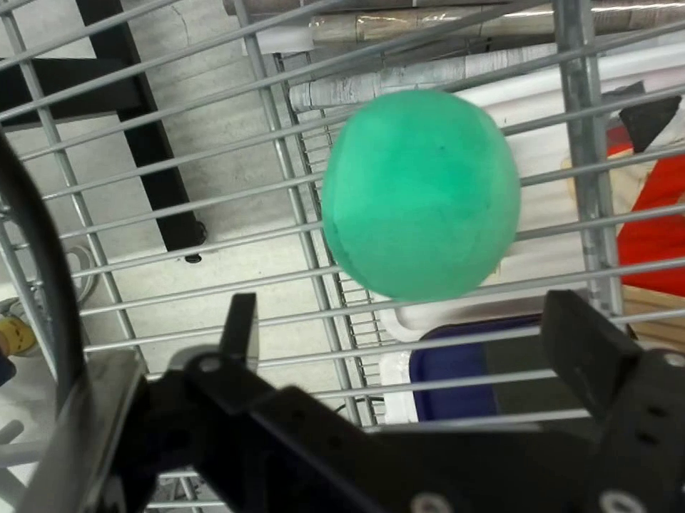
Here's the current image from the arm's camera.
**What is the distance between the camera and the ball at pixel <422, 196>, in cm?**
Approx. 15.6 cm.

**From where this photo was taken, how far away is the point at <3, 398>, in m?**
Approx. 1.269 m.

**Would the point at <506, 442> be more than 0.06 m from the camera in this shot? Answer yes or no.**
Yes.

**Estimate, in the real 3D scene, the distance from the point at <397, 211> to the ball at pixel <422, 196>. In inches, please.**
Approx. 0.3 in.

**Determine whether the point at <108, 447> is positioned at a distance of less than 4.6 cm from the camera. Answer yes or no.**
No.

